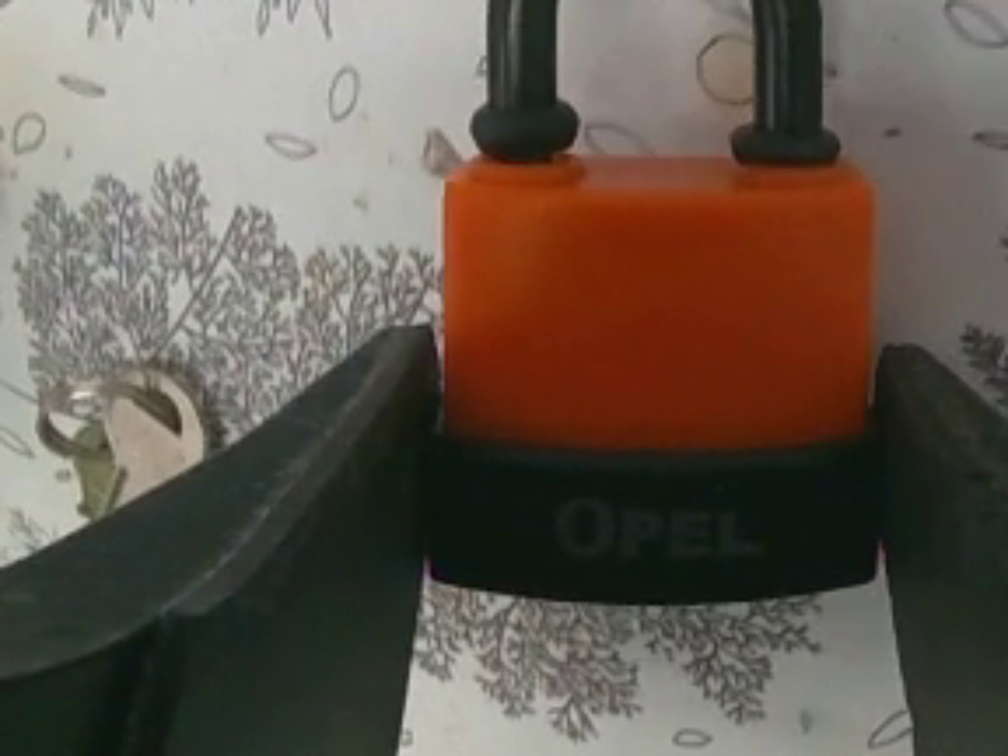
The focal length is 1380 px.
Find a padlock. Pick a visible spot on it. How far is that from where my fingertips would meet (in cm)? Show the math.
Where the fingertips would meet: at (656, 375), depth ≈ 14.9 cm
Padlock: at (652, 316), depth ≈ 12.9 cm
Ahead = object depth - fingertip depth = 12.9 - 14.9 = -2.0 cm
Right of the fingertips ≈ 0.0 cm
Down from the fingertips ≈ -0.8 cm
Distance = √(ahead² + right² + down²) = √((-2.0)² + 0.0² + (-0.8)²) = 2.2 cm
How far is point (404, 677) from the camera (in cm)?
13.4
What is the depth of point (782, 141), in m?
0.134
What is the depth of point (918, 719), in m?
0.125
